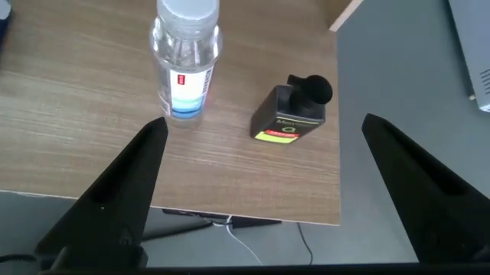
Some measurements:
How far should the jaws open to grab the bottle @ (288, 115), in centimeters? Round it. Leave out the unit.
7
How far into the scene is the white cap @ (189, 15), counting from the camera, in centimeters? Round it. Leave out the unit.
16
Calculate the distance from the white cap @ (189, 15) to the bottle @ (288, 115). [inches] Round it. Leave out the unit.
6
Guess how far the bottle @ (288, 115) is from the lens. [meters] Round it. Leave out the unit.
0.28
